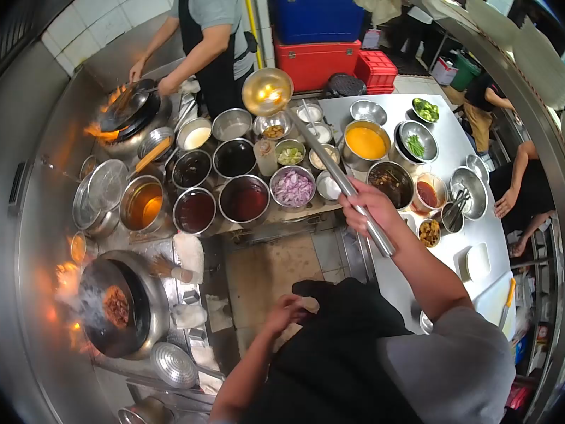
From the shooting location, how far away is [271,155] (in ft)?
2.342

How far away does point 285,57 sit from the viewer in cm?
138.3

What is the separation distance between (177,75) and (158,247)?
0.757 metres

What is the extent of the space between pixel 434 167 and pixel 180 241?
3.707 ft

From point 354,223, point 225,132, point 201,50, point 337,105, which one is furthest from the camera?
point 225,132

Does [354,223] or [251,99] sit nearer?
[354,223]

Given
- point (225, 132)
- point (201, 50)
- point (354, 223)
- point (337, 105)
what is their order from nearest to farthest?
point (354, 223)
point (201, 50)
point (337, 105)
point (225, 132)

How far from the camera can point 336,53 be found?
4.507 feet

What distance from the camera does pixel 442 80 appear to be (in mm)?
1947

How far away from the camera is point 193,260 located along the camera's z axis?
791 mm

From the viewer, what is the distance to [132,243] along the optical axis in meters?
0.916

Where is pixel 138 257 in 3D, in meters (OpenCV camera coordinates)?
(-0.705, 0.224, 0.875)

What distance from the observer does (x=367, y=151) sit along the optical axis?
762 millimetres

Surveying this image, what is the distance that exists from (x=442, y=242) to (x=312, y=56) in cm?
158.4

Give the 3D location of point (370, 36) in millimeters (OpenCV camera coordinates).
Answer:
(1175, -2337, 2022)

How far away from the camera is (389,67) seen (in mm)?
1428

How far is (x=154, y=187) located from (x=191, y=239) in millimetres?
605

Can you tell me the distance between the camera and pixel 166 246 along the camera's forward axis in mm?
896

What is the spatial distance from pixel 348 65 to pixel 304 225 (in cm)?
144.7

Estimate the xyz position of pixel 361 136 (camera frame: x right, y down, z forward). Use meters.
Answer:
(0.295, -0.283, 0.743)

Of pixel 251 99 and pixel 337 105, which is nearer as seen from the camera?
pixel 251 99

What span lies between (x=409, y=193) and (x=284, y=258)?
107.9 centimetres
